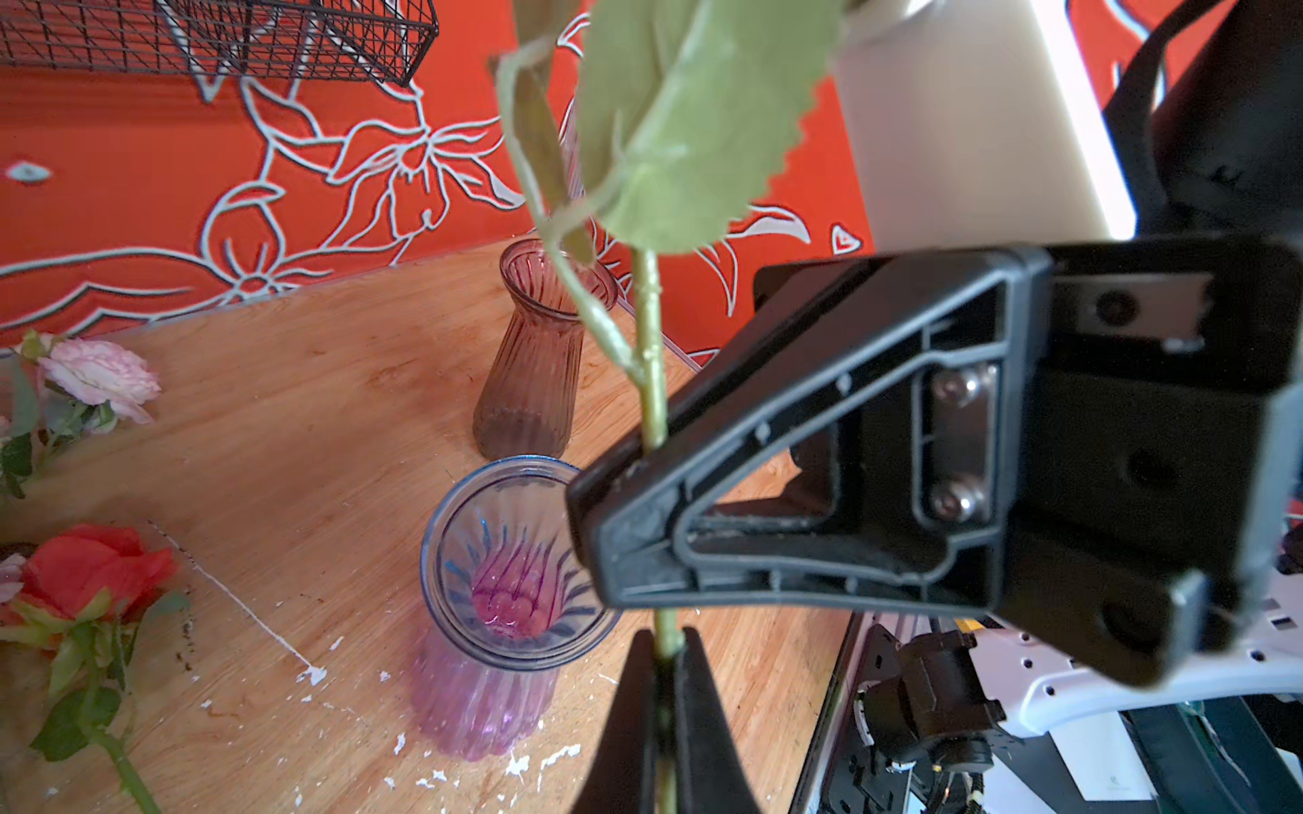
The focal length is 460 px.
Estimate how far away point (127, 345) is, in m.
0.423
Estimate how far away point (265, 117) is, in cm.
43.5
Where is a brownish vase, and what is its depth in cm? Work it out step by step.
Position in the image: (538, 359)
Edges: (499, 348), (579, 359)
Size in the image = sqrt((579 - 499)**2 + (359 - 348)**2) = 81 px
Real size ~ 7.5 cm
Distance from the camera = focal length * real size / size in the image = 460 * 7.5 / 81 = 42.6 cm
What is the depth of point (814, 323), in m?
0.095
